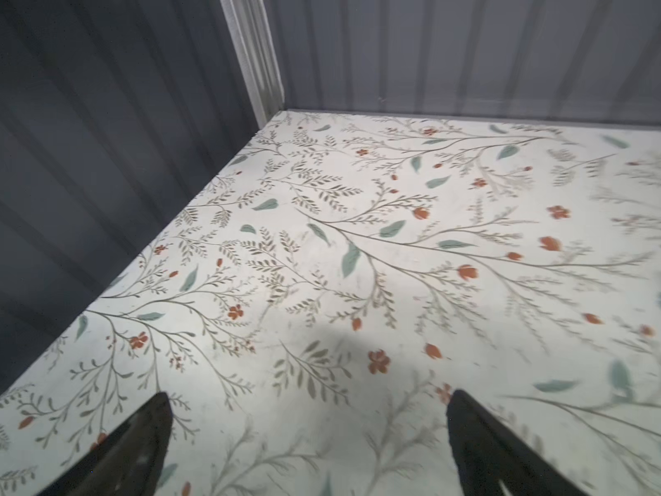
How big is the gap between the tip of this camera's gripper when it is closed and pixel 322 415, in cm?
10.6

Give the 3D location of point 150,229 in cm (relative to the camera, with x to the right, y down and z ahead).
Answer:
(-24.9, -2.4, 36.3)

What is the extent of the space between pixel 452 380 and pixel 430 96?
1.251 ft

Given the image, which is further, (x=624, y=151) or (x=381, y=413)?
(x=624, y=151)

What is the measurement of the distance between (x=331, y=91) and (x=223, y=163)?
21.9 centimetres

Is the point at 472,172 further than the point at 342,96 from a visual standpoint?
No

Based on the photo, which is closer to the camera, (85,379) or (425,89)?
(85,379)

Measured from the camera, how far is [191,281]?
0.889 feet

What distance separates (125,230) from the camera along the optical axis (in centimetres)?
33.3

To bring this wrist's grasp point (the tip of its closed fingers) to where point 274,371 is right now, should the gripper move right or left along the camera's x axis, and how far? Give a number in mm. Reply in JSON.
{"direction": "left", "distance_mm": 34}

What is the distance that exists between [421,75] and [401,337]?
14.32 inches

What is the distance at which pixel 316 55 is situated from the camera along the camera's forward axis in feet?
1.467

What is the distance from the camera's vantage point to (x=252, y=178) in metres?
0.367

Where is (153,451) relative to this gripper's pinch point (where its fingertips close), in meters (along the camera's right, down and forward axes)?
(-0.045, 0.006, -0.014)

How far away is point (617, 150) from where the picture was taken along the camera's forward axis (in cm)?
31.3

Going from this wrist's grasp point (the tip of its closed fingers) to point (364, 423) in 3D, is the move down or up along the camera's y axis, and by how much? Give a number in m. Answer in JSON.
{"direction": "down", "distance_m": 0.054}

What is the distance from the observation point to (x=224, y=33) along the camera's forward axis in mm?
411

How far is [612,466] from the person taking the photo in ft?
0.503

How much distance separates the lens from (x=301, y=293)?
0.812 ft

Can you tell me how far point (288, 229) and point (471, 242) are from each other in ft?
0.580

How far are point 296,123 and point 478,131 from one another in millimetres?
258

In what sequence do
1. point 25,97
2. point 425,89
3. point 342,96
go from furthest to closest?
point 342,96 → point 425,89 → point 25,97

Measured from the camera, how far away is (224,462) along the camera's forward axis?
17.4cm

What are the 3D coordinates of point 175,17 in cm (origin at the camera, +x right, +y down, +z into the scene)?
(-19.7, -27.3, 33.7)

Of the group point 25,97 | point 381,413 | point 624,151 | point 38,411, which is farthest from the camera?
point 624,151

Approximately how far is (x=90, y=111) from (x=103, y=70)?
0.142 feet

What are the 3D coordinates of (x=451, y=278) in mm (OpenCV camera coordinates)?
(99, 24, 241)
